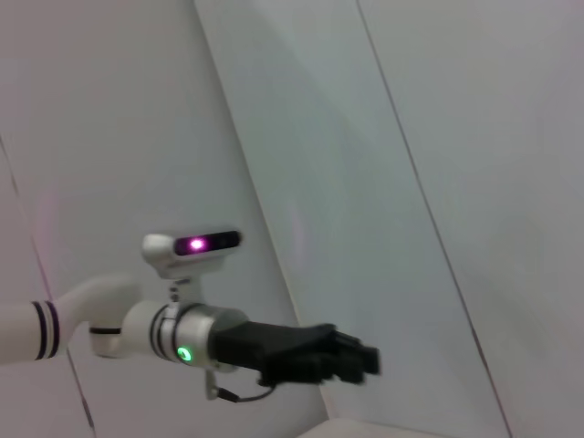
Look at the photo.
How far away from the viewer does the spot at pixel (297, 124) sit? about 84.7 cm
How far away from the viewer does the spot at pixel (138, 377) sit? about 82.8 cm
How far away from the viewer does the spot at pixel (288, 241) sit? about 92.4 cm
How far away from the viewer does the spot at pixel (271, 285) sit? about 96.8 cm
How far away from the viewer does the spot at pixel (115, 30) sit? about 89.9 cm
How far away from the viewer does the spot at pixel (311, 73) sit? about 80.2 cm
